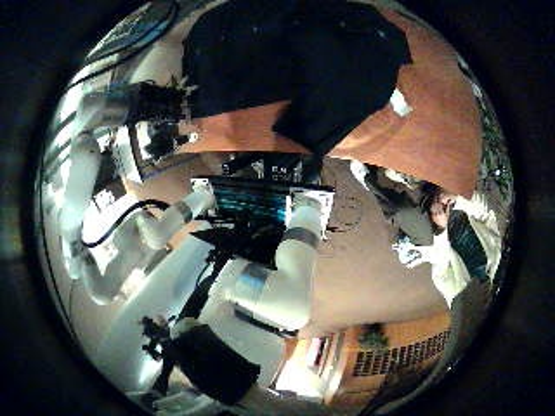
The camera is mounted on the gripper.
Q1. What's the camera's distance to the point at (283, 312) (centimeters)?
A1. Approx. 15.6cm

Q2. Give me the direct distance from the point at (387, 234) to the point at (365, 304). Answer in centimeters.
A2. Approx. 184.8cm

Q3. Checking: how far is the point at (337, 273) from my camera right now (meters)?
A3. Approx. 1.556m

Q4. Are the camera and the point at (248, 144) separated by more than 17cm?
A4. Yep

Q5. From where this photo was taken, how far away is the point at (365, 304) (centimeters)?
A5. Approx. 174.5cm

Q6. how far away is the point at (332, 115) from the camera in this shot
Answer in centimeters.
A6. Approx. 21.4cm

